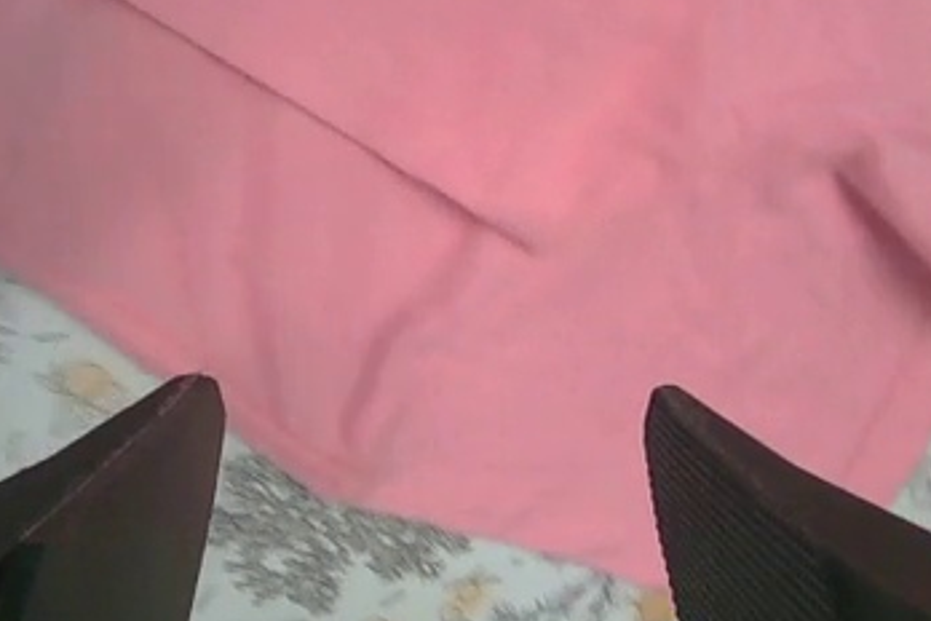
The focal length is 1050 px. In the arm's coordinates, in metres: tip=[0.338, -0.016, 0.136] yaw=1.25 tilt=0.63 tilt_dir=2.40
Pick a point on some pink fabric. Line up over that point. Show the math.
Pink fabric: pixel (611, 121)
Spot straight below the gripper: (289, 203)
Gap right in the image ~ 0.085 m
Gap up in the image ~ 0.017 m
Image right, in the arm's axes = (cos(yaw), sin(yaw)) = (cos(1.25), sin(1.25)) = (0.315, 0.949)
Image up, in the arm's axes = (-sin(yaw), cos(yaw)) = (-0.949, 0.315)
Move = gap right * image right + gap up * image up = 0.085 * (0.315, 0.949) + 0.017 * (-0.949, 0.315) = (0.011, 0.086) m
Goal = tip + move = (0.338, -0.016) + (0.011, 0.086) = (0.349, 0.070) m
Length of the move = sqrt(0.011**2 + 0.086**2) = 0.087 m
Lined up to begin with (within 0.02 m)? 0.087 >= 0.02, so no
